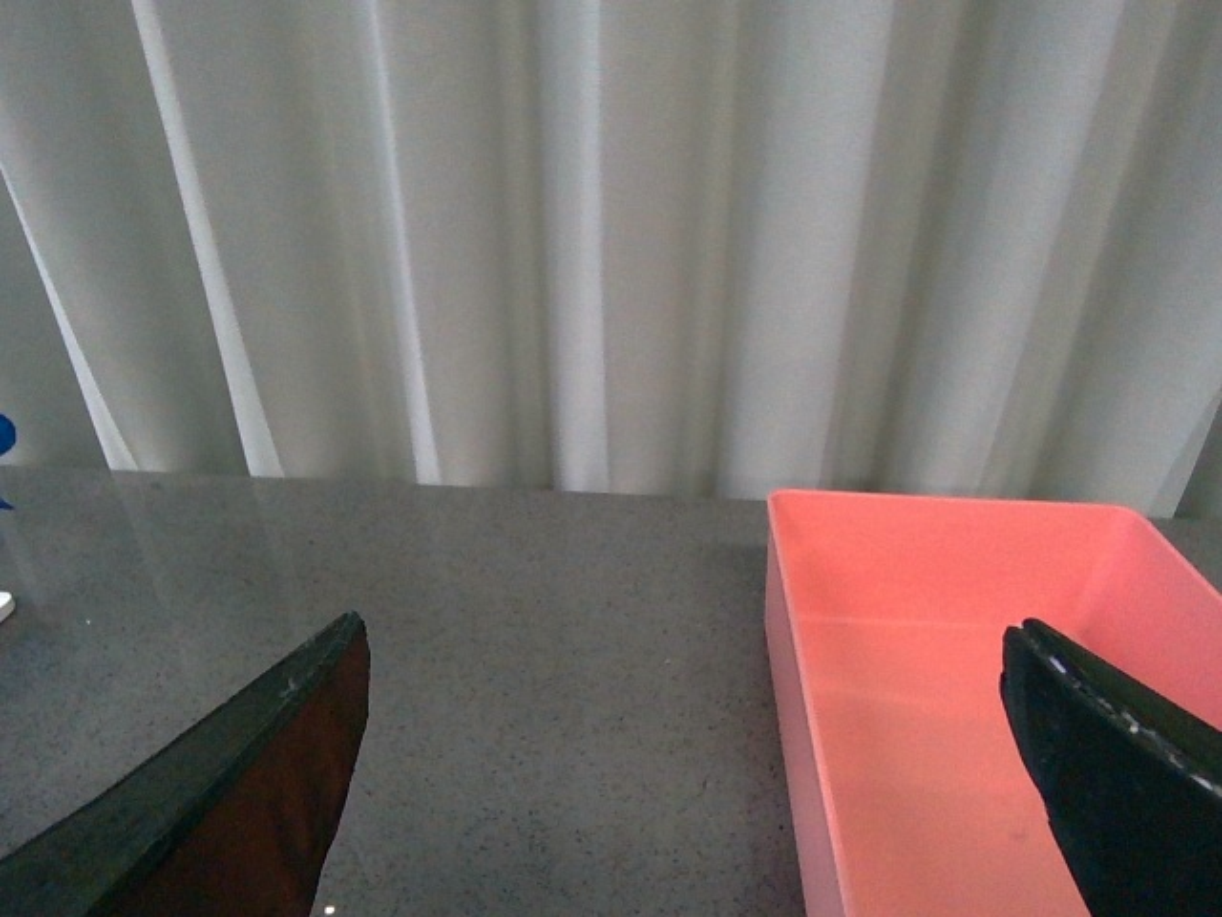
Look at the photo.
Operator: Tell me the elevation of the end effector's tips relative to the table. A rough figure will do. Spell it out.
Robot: two hundred ninety-eight millimetres
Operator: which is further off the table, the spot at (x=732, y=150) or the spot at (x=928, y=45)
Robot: the spot at (x=928, y=45)
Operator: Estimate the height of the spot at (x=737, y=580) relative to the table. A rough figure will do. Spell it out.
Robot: zero millimetres
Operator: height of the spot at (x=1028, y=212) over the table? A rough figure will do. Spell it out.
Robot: two hundred fifty-eight millimetres
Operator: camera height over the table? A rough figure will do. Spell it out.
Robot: three hundred sixty-seven millimetres
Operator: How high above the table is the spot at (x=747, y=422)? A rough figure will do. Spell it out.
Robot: sixty-six millimetres
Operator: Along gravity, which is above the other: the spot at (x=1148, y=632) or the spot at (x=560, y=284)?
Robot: the spot at (x=560, y=284)
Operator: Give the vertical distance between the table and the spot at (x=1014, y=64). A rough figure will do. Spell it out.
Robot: three hundred fifty-four millimetres
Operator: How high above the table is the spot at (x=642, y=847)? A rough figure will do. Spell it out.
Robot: zero millimetres
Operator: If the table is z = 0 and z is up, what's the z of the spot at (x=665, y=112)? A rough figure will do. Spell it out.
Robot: three hundred twenty-three millimetres
